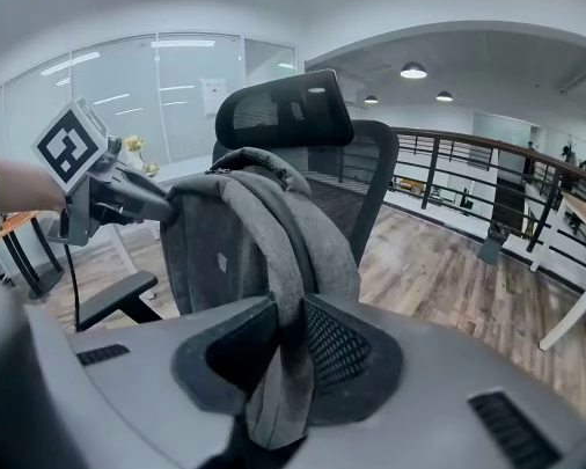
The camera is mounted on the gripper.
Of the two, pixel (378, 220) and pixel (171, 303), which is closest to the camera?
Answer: Pixel (171, 303).
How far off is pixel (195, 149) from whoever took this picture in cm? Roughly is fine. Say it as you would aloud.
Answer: Two hundred two centimetres.
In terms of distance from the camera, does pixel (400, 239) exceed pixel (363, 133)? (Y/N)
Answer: Y.
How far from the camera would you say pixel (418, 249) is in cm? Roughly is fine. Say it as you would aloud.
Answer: One hundred thirty-nine centimetres.
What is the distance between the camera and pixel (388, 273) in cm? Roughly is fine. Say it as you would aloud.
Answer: One hundred twenty-one centimetres.
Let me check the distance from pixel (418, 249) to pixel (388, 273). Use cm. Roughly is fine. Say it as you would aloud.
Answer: Forty-nine centimetres.
